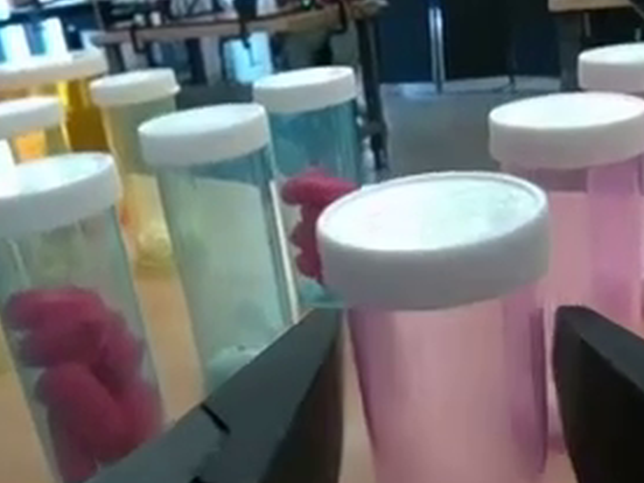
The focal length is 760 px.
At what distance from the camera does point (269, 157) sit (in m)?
0.16

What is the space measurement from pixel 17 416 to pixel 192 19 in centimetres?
313.0

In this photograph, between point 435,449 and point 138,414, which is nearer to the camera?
point 435,449

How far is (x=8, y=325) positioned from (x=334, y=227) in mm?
73

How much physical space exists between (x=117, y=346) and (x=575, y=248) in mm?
84

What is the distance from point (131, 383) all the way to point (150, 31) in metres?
3.23

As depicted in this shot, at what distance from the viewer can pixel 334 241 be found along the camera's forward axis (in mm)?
95

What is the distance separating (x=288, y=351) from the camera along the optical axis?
0.09 metres

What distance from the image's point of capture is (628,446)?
0.08 meters

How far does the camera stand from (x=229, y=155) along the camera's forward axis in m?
0.16

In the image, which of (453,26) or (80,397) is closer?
(80,397)

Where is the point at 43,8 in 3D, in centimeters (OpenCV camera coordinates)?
(-130.6, -110.4, 371.1)

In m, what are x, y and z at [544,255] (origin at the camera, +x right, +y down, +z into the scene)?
(0.028, 0.002, 0.093)

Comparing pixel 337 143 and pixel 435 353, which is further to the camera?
pixel 337 143

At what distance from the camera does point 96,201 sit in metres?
0.14

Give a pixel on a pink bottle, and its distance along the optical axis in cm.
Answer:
(446, 397), 9.7 cm

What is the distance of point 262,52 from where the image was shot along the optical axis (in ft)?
11.09

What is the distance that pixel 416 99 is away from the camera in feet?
13.81
